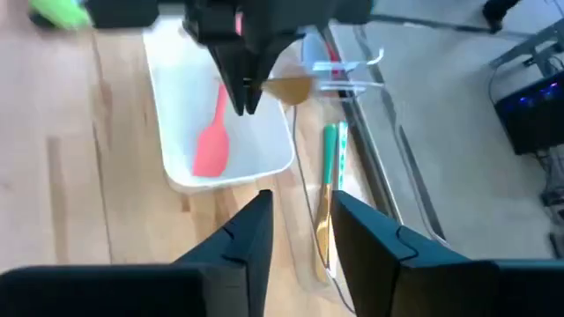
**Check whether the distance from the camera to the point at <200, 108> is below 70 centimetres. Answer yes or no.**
Yes

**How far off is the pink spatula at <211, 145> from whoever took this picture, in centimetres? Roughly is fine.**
35 centimetres

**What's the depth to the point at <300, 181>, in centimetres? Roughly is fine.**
41 centimetres

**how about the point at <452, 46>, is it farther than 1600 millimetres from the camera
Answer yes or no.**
Yes

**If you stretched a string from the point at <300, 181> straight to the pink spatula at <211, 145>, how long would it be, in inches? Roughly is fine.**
5 inches

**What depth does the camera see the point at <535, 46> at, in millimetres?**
2279 millimetres

